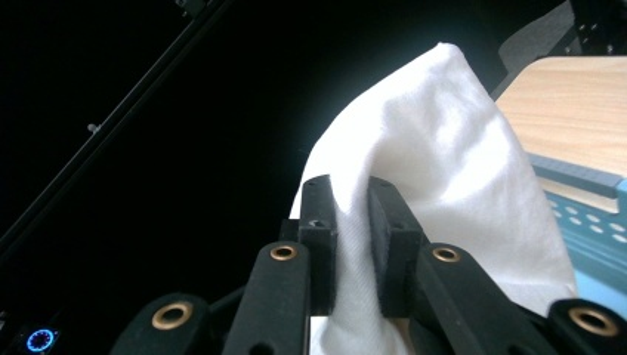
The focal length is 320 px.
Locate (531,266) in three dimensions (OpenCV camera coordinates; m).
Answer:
(0.077, 0.032, 0.113)

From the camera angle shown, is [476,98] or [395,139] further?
[476,98]

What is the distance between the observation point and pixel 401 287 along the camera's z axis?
0.07 metres

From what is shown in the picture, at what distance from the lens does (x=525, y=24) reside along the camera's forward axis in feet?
4.04

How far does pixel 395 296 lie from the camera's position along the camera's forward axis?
0.07 meters

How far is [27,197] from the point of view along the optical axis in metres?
0.72

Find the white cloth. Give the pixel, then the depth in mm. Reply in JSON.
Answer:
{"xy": [444, 170], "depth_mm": 118}

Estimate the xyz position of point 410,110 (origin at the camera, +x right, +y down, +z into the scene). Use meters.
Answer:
(0.035, -0.024, 0.117)

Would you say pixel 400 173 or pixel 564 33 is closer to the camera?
pixel 400 173

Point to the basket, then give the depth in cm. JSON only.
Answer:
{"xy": [590, 222], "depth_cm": 24.8}

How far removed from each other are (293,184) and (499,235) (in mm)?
857

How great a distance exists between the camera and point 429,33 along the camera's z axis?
3.188 feet

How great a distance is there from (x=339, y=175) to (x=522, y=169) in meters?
0.07

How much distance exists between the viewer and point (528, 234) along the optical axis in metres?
0.11

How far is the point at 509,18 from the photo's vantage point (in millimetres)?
1120

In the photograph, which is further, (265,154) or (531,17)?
(531,17)

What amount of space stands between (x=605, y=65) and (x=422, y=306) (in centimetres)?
44.9

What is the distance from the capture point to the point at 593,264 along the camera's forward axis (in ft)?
0.87

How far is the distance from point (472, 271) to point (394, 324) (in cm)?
2.9
